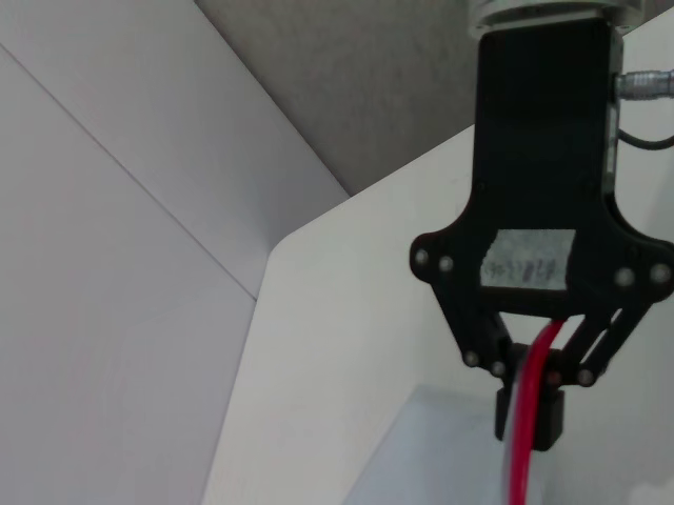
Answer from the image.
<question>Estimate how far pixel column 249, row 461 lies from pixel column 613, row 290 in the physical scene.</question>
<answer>My estimate is 32.0 centimeters.</answer>
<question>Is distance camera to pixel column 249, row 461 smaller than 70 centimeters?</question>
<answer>Yes</answer>
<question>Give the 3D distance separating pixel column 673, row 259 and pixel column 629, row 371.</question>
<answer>They're about 14.9 centimeters apart.</answer>
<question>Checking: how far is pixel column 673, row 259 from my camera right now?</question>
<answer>About 15.7 centimeters from the camera.</answer>
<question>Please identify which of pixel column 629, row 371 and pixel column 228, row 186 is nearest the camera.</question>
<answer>That's pixel column 629, row 371.</answer>
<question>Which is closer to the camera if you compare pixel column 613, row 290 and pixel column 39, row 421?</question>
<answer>Pretty sure it's pixel column 613, row 290.</answer>
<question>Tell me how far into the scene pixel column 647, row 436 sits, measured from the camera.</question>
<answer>It's roughly 26.5 centimeters from the lens.</answer>
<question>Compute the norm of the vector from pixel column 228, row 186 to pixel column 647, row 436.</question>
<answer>About 43.7 centimeters, straight-line.</answer>
